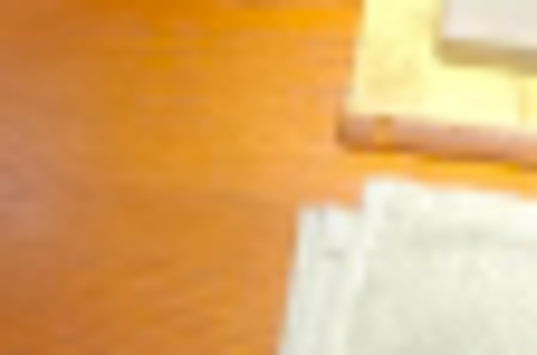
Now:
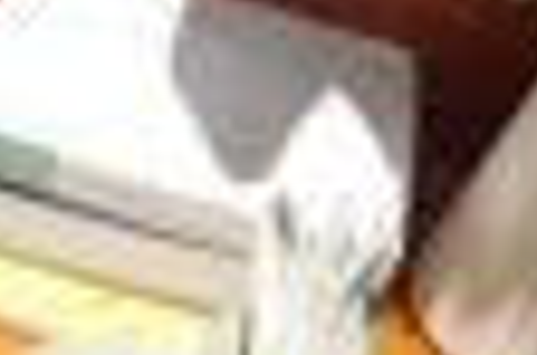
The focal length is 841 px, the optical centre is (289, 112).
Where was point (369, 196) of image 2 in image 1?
out of view
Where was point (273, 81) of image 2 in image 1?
out of view
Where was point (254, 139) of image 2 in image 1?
out of view
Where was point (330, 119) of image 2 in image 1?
out of view
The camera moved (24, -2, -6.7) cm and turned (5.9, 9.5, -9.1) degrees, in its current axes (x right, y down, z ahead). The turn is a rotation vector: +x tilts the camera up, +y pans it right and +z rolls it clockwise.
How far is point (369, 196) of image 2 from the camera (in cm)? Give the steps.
Match in image 1: out of view, so can't triangulate
Estimated depth: about 38.0 cm
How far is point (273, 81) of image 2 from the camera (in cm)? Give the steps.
Match in image 1: out of view, so can't triangulate
Estimated depth: about 42.2 cm
